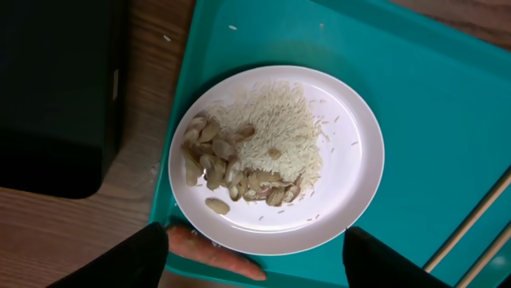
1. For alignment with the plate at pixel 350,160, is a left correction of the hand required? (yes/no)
no
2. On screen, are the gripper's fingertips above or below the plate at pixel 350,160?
below
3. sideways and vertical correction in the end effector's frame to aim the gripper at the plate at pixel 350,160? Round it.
right by 9 cm; down by 5 cm
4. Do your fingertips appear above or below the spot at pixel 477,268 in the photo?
above
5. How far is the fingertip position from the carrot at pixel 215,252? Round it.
~20 cm
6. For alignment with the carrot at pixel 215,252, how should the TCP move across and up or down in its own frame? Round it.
left by 4 cm; down by 15 cm
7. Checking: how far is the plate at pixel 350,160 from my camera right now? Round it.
~24 cm
